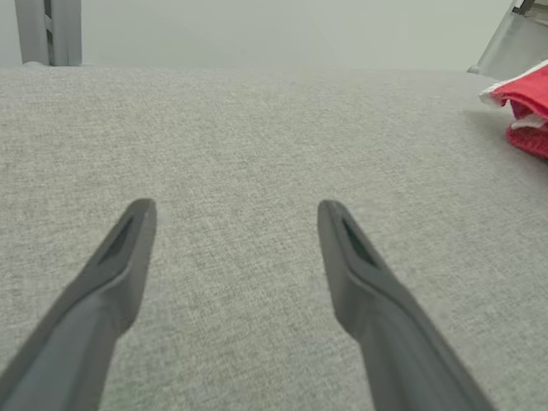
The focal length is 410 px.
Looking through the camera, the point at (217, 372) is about 4.8 inches away.
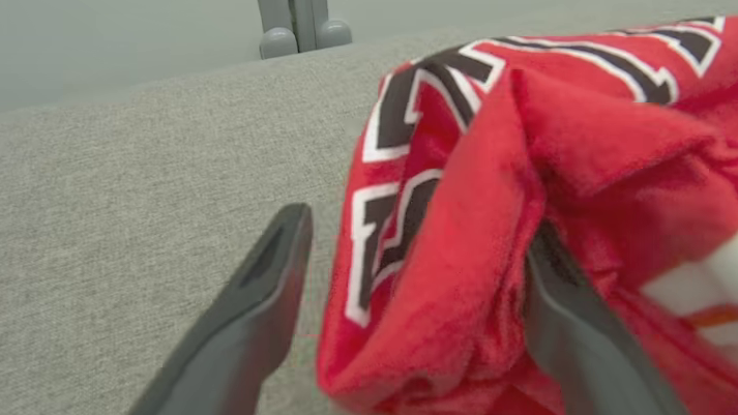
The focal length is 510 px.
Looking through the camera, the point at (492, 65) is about 4.1 inches away.
